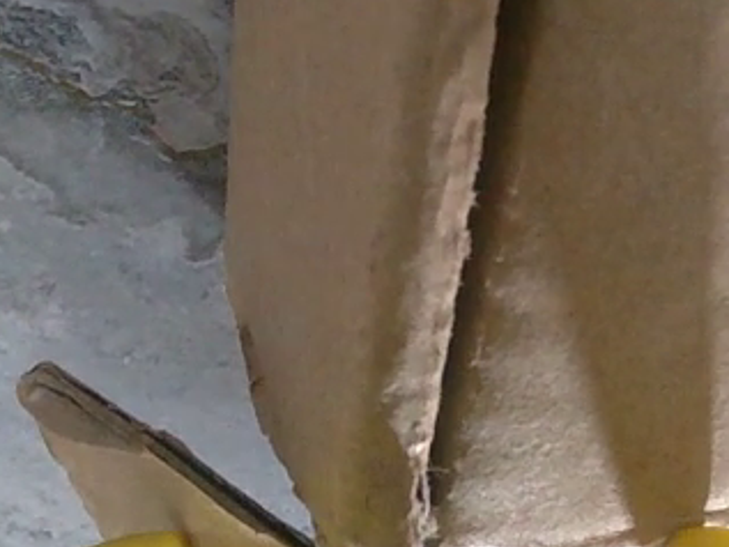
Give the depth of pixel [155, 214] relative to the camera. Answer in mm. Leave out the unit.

110

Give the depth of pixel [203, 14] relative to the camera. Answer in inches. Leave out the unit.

3.9

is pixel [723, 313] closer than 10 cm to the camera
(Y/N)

Y

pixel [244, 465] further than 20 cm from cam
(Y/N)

N

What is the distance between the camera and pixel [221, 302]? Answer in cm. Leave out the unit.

11.9

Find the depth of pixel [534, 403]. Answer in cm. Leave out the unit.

7.5

